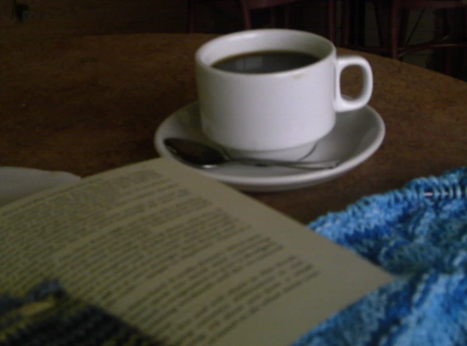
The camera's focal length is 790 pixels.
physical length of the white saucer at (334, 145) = 14.3 cm
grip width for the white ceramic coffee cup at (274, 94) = 8.0 cm
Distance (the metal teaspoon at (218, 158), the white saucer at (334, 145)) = 8.2 cm
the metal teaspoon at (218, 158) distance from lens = 49.8 cm
